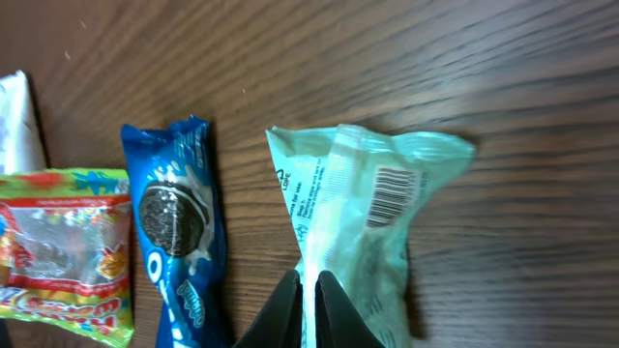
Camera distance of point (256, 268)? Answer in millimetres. 206 mm
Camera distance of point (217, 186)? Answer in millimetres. 210 mm
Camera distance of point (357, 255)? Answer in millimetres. 130 mm
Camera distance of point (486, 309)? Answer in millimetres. 142 mm
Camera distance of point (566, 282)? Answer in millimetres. 126 mm
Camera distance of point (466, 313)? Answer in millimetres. 147 mm
